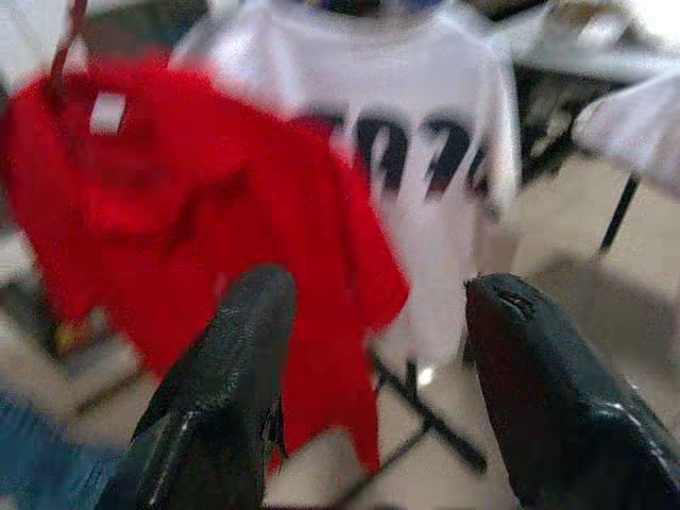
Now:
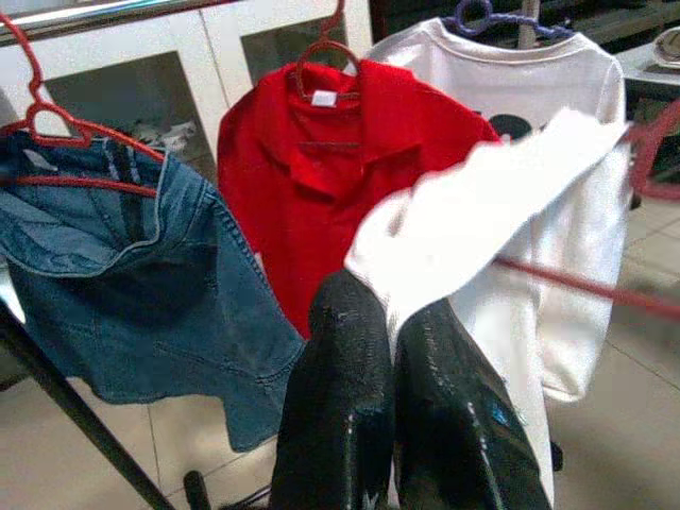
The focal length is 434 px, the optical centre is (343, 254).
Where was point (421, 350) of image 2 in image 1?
on the gripper
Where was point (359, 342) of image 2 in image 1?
on the gripper
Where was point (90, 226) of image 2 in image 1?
out of view
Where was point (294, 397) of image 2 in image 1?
on the gripper
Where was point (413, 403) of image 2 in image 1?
on the gripper
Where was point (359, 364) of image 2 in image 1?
on the gripper
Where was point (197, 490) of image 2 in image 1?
out of view
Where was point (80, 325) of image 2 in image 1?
out of view
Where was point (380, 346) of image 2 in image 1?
on the gripper
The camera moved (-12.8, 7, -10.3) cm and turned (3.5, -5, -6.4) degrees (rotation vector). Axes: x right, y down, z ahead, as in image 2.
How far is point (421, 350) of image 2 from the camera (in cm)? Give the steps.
In image 1: it moves with the camera, so can't triangulate
Depth by eye ≈ 6.5 cm
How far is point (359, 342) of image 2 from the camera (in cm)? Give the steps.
In image 1: it moves with the camera, so can't triangulate
Depth by eye ≈ 6.6 cm
